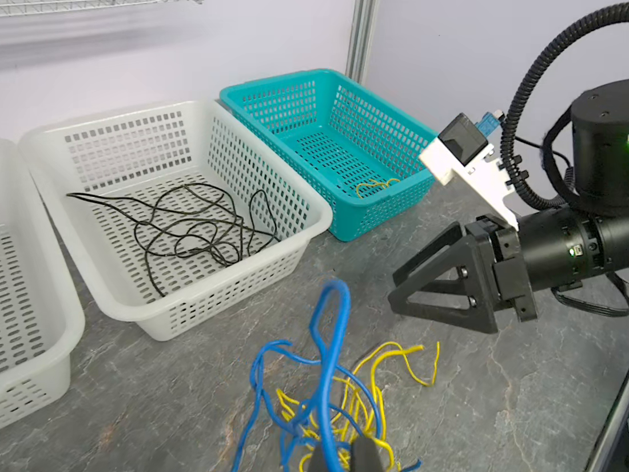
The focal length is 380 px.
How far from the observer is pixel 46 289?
1.355 ft

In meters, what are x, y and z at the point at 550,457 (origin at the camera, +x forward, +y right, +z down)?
(0.393, 0.252, 0.221)

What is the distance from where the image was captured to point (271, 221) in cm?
56.0

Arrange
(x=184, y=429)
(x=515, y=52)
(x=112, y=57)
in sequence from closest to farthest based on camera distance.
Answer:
(x=184, y=429)
(x=112, y=57)
(x=515, y=52)

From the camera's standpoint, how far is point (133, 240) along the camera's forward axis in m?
0.54

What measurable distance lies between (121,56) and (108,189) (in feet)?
0.61

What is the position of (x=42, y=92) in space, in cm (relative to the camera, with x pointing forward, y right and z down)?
(55.4, -36.9, -18.2)

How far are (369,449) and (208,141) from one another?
24.44 inches

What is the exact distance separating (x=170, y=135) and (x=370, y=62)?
19.95 inches

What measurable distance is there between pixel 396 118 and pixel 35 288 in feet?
1.90

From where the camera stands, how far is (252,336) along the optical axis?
0.46 m

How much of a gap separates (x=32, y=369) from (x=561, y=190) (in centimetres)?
41.8

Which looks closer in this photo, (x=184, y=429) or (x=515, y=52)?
(x=184, y=429)

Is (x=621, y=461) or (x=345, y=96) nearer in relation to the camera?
(x=621, y=461)

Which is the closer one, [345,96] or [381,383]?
[381,383]

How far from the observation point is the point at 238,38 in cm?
70.6

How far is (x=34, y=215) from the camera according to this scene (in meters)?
0.42

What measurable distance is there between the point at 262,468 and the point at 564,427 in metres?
0.34

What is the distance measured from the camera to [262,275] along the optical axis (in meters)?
0.46

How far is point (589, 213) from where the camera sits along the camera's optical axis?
0.27 m

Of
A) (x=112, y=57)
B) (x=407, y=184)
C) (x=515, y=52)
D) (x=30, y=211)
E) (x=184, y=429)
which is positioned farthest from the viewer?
(x=515, y=52)

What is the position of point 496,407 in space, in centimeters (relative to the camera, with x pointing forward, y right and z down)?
(42.7, 20.9, 18.3)

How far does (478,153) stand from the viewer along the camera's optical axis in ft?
0.95
